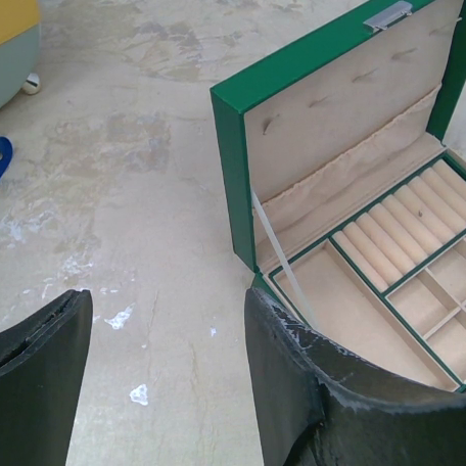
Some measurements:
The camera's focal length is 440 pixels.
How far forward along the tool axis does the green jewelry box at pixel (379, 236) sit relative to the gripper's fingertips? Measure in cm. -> 16.7 cm
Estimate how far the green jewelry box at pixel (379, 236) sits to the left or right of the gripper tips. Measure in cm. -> 17.3 cm right
